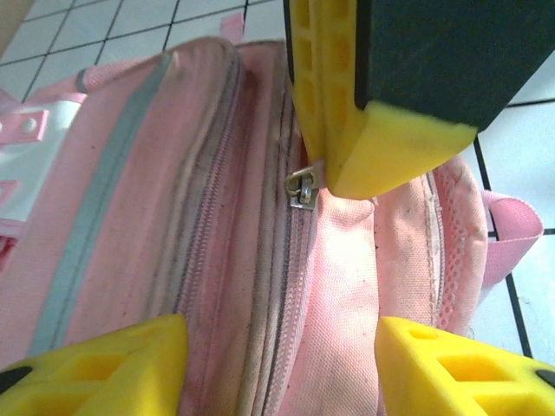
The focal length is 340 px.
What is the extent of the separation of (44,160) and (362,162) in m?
0.232

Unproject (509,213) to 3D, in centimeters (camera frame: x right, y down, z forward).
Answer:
(14.3, 0.2, 20.8)

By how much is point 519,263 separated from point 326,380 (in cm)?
16.3

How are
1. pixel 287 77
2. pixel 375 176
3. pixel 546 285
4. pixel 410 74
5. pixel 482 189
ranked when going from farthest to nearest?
pixel 482 189, pixel 546 285, pixel 287 77, pixel 375 176, pixel 410 74

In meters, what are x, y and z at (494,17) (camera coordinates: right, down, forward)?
(0.041, -0.036, 0.063)

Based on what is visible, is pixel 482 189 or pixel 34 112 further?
pixel 34 112

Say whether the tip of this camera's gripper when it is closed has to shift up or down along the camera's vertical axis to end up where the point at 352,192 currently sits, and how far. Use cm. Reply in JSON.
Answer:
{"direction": "up", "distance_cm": 3.9}

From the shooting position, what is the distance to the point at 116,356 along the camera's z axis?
71 millimetres

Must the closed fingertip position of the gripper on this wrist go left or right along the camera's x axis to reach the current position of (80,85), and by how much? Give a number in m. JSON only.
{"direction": "left", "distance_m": 0.152}

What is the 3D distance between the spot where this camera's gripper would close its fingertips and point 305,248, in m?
0.027

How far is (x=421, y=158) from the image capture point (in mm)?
88

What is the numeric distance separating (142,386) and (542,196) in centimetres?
25.0

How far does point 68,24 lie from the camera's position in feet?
1.650

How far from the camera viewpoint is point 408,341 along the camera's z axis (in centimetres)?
7.6

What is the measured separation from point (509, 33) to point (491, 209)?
180 millimetres

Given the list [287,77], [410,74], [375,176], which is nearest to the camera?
[410,74]

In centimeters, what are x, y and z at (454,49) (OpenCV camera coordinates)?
(3.5, -3.1, 6.6)

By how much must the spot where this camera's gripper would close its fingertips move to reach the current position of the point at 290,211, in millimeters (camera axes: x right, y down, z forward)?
(3, -34, 16)

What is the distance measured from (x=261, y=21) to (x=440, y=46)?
14.23 inches

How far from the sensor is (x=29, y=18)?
21.60 inches

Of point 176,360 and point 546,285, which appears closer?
point 176,360

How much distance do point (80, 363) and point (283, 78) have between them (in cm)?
11.6

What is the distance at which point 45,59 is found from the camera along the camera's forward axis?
0.476 metres

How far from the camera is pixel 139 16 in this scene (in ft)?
1.500

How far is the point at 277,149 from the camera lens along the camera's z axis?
122mm

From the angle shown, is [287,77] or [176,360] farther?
[287,77]

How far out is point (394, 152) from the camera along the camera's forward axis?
0.279 ft
